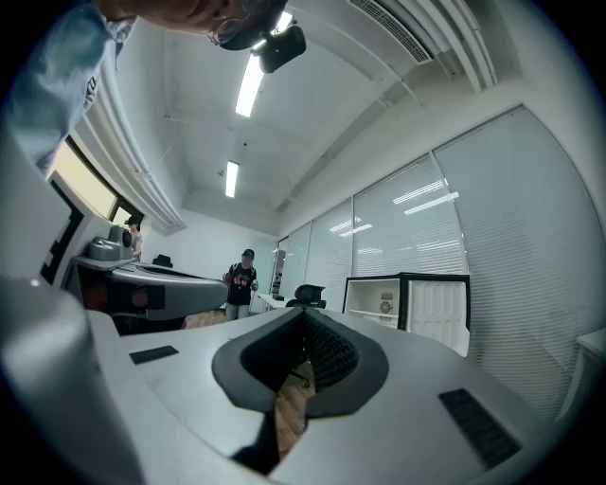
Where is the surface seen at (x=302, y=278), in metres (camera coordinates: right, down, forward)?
(-0.037, 0.705, 2.514)

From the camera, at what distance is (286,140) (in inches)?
89.21

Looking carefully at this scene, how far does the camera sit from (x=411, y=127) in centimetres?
116.1

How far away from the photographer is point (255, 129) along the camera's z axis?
2.05m

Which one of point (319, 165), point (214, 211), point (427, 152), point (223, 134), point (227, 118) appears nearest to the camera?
point (427, 152)

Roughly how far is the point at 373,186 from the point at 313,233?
4.316 ft

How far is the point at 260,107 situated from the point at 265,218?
3.13 metres

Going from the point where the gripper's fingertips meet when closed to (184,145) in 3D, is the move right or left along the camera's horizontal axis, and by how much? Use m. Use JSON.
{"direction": "left", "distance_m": 2.547}

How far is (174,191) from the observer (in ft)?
9.09

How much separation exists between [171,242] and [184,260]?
618mm

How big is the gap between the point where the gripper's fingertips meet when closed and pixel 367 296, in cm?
109.0

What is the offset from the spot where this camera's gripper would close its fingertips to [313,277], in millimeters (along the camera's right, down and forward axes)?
(153, 552, 2104)

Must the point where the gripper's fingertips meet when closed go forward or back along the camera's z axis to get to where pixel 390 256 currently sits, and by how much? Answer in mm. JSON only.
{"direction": "forward", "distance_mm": 1097}

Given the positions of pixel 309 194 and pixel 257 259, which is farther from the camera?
pixel 257 259

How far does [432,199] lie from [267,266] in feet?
13.21

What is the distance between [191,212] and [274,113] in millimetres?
3439

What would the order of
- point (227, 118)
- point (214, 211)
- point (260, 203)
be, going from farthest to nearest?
point (260, 203)
point (214, 211)
point (227, 118)

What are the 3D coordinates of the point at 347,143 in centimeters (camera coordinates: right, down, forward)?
(75.8, -170.2, 223.9)

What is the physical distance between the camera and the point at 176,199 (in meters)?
2.98

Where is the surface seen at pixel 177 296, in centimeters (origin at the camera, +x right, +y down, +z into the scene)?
(-8.7, 3.9, 7.6)

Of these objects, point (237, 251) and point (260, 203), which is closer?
point (237, 251)

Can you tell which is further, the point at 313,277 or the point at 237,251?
the point at 237,251

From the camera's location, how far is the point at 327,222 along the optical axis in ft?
7.54

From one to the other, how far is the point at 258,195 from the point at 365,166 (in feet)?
10.15

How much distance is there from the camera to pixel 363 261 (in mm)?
1472

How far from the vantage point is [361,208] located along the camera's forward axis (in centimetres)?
169.5

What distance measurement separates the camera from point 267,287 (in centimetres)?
398.7
